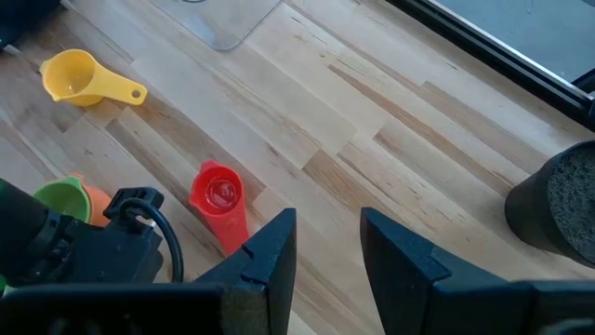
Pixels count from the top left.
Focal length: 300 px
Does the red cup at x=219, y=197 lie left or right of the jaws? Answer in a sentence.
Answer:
I'm going with left.
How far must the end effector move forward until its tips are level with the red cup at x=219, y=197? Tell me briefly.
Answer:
24.5 cm forward.
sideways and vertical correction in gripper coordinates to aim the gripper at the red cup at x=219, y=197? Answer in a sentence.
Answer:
It's 11.7 cm left and 11.0 cm down in the gripper's frame.
